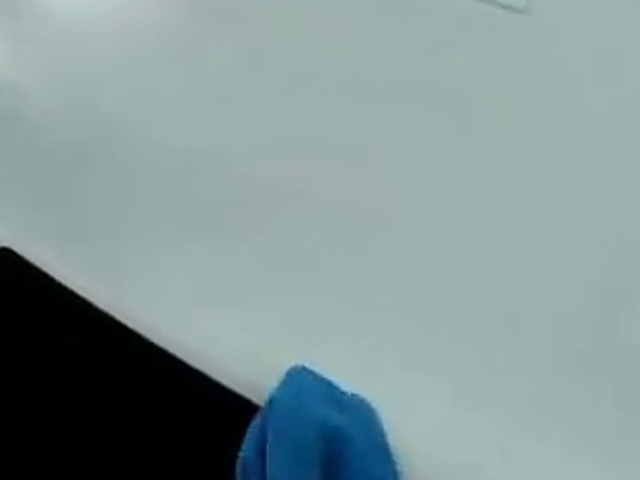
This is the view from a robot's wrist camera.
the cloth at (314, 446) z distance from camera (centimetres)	11
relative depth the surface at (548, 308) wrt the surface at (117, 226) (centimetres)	-4
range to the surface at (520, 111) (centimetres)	19
